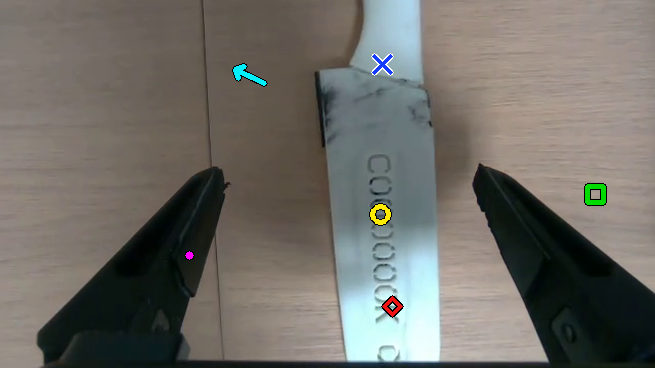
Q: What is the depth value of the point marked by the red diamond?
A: 156 millimetres
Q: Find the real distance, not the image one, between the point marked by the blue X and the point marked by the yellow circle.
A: 64 millimetres
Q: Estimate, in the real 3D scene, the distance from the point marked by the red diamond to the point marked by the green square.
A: 111 millimetres
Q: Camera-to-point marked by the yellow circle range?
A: 148 millimetres
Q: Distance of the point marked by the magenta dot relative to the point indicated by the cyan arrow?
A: 95 millimetres
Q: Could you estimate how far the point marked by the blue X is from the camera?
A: 144 millimetres
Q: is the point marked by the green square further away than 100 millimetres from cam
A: Yes
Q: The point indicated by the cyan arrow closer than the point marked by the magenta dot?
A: No
